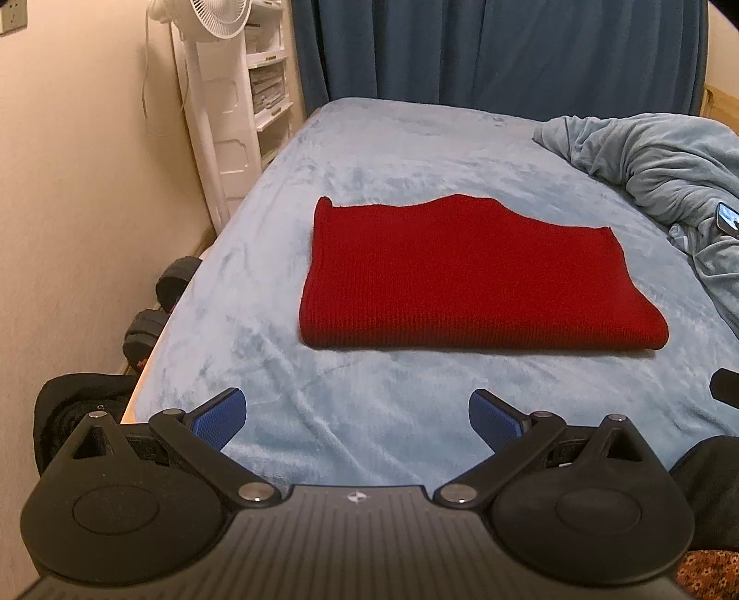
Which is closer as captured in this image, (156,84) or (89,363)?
(89,363)

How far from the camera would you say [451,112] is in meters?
1.19

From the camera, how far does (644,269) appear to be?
19.76 inches

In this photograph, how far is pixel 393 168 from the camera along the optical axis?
0.74 meters

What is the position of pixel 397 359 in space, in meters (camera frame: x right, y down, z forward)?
(0.039, 0.053, 0.361)

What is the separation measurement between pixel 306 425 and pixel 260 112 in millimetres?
1144

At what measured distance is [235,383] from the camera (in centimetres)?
33.1

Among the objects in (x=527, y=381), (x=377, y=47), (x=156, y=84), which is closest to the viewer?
(x=527, y=381)

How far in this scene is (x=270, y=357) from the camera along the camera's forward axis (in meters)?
0.36

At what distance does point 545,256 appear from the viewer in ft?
1.47

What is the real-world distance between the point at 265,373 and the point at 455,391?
19.4 centimetres

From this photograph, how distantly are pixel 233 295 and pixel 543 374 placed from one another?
1.305 ft

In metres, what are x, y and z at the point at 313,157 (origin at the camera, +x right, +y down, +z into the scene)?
(-0.115, -0.371, 0.781)

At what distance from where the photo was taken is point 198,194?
45.06 inches

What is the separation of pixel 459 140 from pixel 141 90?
975 mm

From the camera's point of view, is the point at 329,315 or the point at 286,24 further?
the point at 286,24

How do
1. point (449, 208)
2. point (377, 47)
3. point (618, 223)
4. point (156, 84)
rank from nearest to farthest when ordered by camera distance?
point (449, 208)
point (618, 223)
point (156, 84)
point (377, 47)

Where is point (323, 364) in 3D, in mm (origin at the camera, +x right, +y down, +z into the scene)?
(-38, 57, 350)

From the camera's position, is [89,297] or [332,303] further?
[89,297]

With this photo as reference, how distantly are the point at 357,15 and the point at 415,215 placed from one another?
1153 mm

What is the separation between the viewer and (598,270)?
42.6 centimetres

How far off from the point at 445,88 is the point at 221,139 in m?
0.96

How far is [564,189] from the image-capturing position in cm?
72.8
